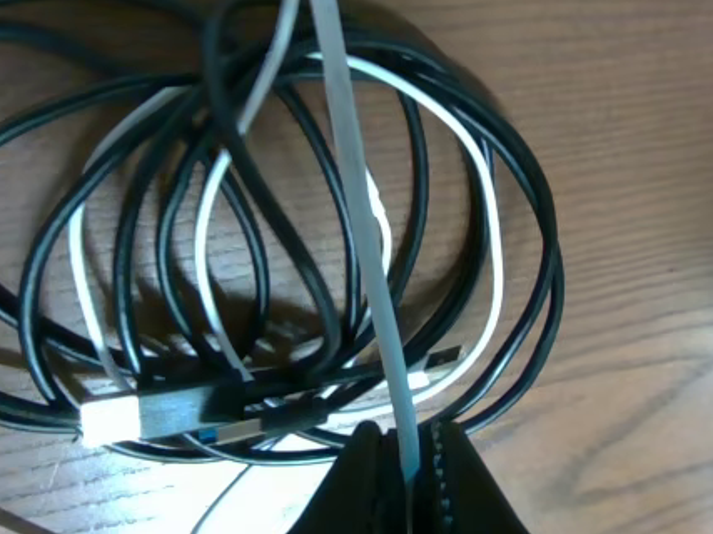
> At what distance from the camera does pixel (618, 115) appear? [m] Use a full sentence.
From the viewpoint of this photo, pixel (618, 115) is 0.199 m away.
> Length of the straight line joining pixel (618, 115) and pixel (106, 421)? [m] Use a full sentence.
Pixel (618, 115) and pixel (106, 421) sit about 0.198 m from each other.
> how far away is pixel (191, 206) from the camera in this shot
[m] Use a full sentence.
The camera is separated from pixel (191, 206) by 0.166 m.
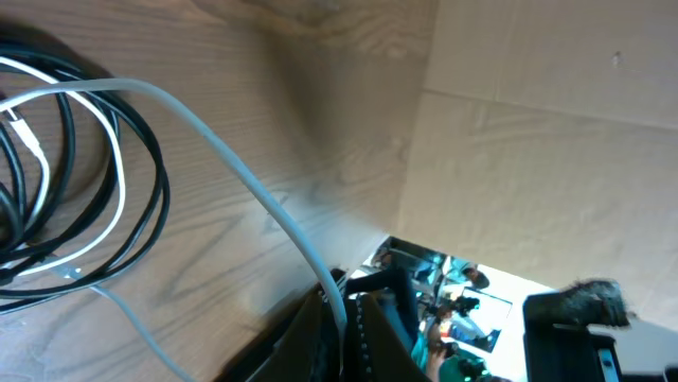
> At what distance from the camera does pixel (559, 175) appear? [m] Use a full sentence.
From the viewpoint of this photo, pixel (559, 175) is 0.739 m away.
> Length of the straight line joining pixel (268, 139) and pixel (457, 192)? [m] Use a full sentence.
Pixel (268, 139) and pixel (457, 192) sit about 0.612 m from each other.
> how far away is pixel (366, 36) from the camera in this shot
[m] Use a full sentence.
The camera is separated from pixel (366, 36) by 0.506 m.
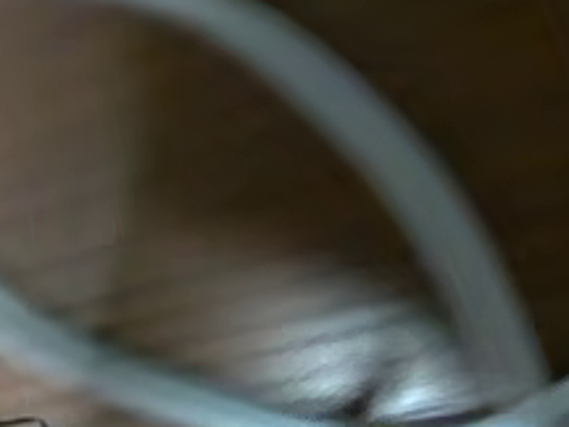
> At what distance from the camera does pixel (425, 391) appear? [m] Use a full sentence.
From the viewpoint of this photo, pixel (425, 391) is 0.097 m away.
> Length of the straight line joining pixel (114, 90) and pixel (507, 201)? [m] Use a full sentence.
Pixel (114, 90) and pixel (507, 201) sit about 0.044 m from each other.
> how far away is pixel (507, 201) from the camera in this shot
[m] Use a full sentence.
The camera is separated from pixel (507, 201) by 0.088 m.
